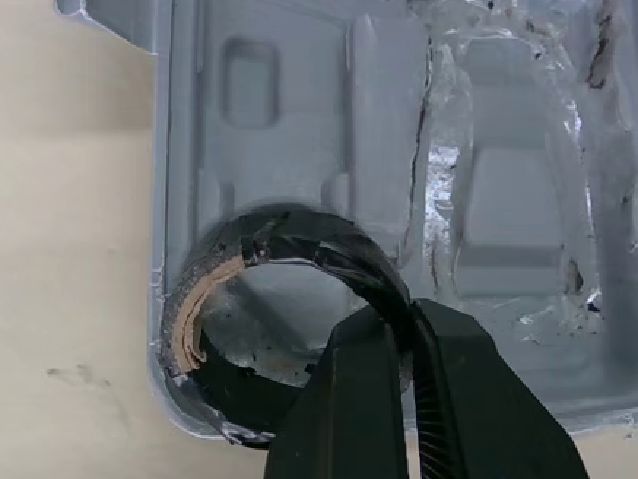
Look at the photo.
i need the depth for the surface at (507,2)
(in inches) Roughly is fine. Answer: Maybe 6 inches.
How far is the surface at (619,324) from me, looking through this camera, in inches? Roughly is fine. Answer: The depth is 6 inches.
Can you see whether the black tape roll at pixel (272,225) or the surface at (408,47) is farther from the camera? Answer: The surface at (408,47), by depth.
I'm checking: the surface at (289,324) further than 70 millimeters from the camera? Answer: yes
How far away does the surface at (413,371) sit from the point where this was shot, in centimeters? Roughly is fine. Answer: That's 9 centimeters.
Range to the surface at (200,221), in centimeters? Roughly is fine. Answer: That's 14 centimeters.
